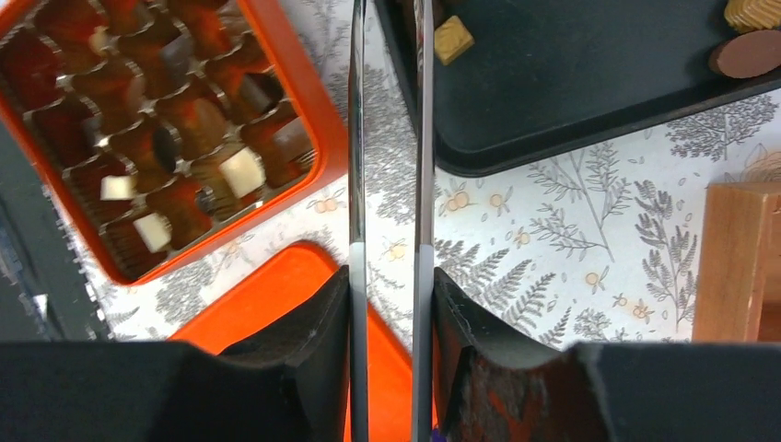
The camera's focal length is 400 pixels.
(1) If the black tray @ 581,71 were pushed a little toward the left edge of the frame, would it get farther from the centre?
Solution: no
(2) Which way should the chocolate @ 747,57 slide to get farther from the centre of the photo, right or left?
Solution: right
